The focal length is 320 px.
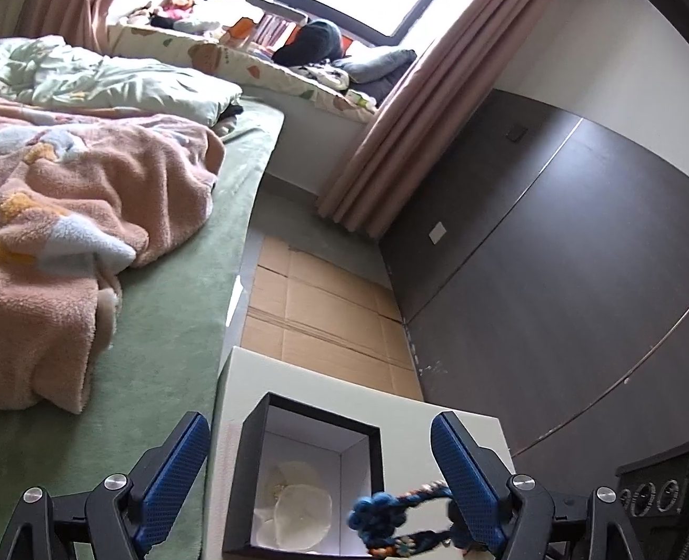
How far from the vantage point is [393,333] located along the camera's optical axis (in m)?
1.331

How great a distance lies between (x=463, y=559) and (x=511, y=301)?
2.801ft

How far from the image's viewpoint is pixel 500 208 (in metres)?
1.139

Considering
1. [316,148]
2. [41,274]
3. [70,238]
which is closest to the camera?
[41,274]

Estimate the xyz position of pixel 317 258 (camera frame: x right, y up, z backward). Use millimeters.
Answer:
(-121, 94, -1443)

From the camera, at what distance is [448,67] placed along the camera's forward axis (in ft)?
4.061

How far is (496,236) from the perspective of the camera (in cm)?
111.4

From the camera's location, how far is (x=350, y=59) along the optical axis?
5.380 ft

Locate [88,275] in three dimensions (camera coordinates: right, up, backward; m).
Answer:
(-0.202, 0.011, -0.200)

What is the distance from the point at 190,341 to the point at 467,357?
958mm

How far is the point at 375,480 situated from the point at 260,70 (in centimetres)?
166.5

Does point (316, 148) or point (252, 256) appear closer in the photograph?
point (252, 256)

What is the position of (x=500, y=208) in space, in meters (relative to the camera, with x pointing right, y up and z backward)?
(0.606, 0.294, -1.144)

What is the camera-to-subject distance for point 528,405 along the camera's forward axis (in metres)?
0.740

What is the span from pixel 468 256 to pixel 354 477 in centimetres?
112.5

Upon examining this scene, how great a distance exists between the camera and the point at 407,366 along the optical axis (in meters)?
1.206

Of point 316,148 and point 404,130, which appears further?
point 316,148

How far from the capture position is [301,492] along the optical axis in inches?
8.76

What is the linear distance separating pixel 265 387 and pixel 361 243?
1.578 meters

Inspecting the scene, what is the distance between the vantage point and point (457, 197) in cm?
141.3

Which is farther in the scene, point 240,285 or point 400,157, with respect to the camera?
point 400,157

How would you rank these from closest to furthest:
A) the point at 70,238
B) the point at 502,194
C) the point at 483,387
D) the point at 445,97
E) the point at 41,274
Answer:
the point at 41,274, the point at 70,238, the point at 483,387, the point at 502,194, the point at 445,97

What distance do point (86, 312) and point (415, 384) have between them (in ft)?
3.757
